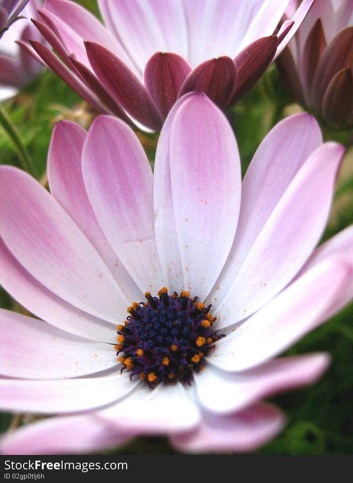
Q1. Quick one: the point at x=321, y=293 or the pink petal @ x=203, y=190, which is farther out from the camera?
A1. the pink petal @ x=203, y=190

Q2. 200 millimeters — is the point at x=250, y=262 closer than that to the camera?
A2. yep

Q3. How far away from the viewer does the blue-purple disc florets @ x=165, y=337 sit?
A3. 107 millimeters

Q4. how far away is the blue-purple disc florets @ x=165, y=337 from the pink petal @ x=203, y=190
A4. 20 millimeters

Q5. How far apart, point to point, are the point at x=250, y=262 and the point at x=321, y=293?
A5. 19 millimeters

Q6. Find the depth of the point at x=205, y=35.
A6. 113 millimeters

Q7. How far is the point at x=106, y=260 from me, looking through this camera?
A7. 107 millimeters

